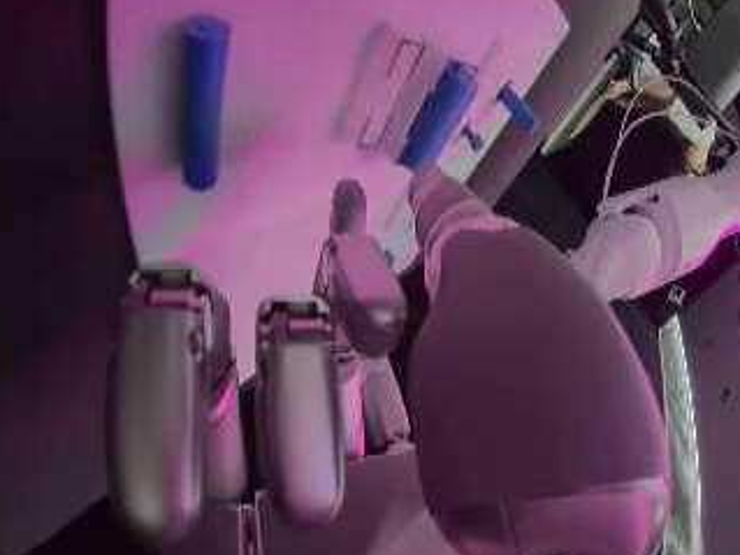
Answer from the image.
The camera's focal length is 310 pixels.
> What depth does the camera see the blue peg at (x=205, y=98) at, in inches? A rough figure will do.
Approx. 3 inches.
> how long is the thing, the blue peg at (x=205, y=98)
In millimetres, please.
Approx. 48 millimetres.
